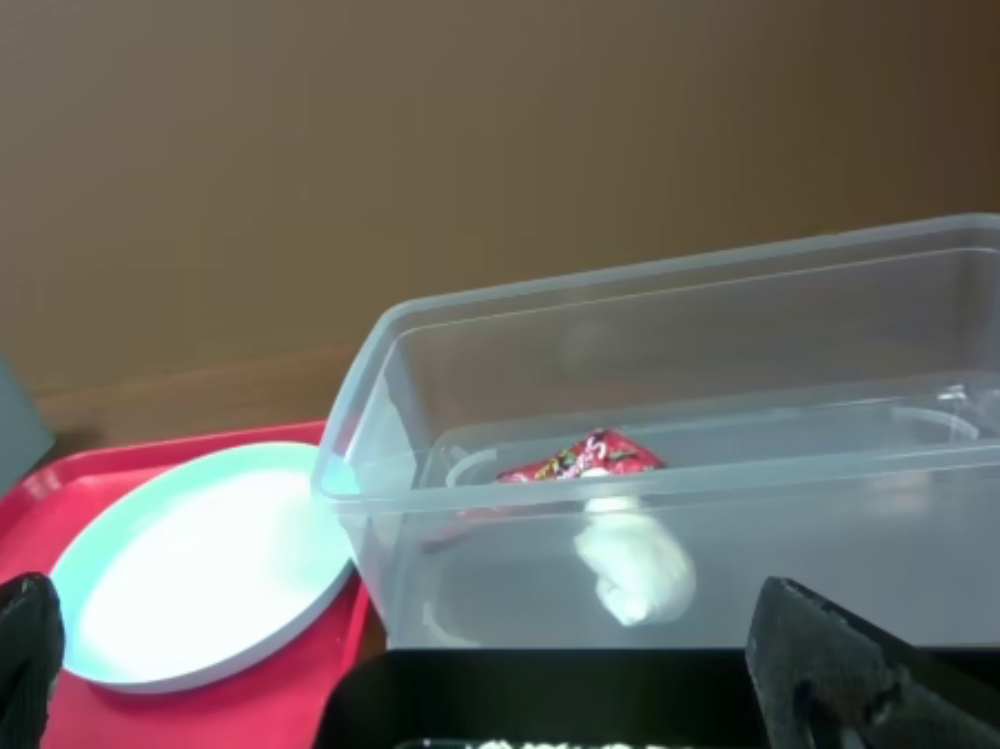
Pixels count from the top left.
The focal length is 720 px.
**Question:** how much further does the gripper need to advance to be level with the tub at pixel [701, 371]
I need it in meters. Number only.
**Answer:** 0.288

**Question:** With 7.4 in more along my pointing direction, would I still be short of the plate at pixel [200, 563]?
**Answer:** Yes

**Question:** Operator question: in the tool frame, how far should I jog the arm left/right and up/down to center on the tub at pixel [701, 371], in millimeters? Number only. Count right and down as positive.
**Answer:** (+163, +107)

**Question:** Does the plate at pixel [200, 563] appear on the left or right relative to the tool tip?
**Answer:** left

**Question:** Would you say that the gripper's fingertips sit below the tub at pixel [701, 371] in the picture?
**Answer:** Yes

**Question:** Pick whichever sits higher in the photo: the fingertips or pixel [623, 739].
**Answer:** The fingertips

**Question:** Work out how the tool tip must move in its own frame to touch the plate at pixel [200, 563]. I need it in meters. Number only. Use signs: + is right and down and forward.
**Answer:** (-0.117, +0.206, +0.244)

